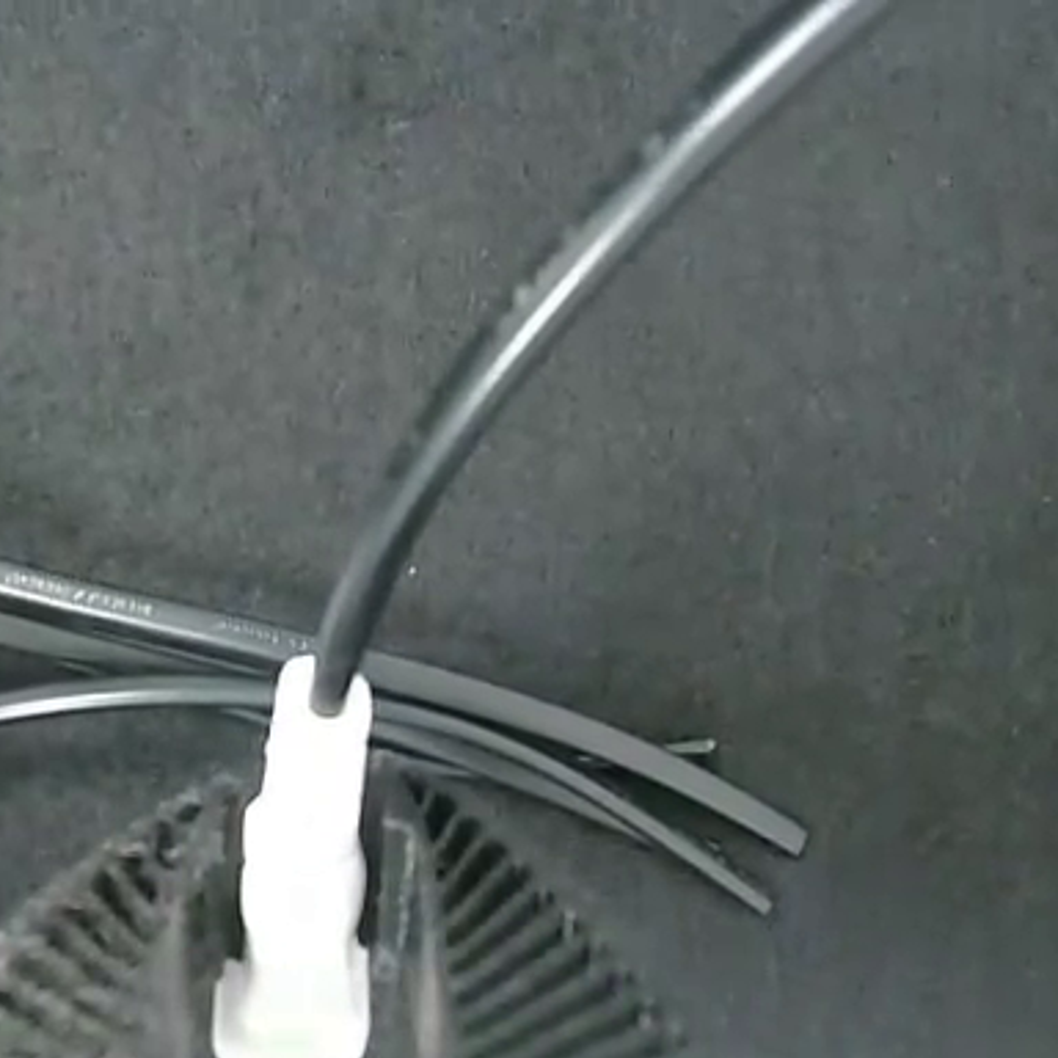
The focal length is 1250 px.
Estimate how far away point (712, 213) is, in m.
0.191
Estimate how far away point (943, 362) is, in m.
0.189
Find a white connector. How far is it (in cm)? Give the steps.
Position in the image: (287, 1004)
Edge pixels: (245, 870), (366, 871)
Size in the image = sqrt((366 - 245)^2 + (871 - 870)^2) = 121 px
Actual size: about 1.2 cm
Distance from the camera = focal length * actual size / size in the image = 1250 * 1.2 / 121 = 12.4 cm
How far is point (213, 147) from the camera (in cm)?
19.5
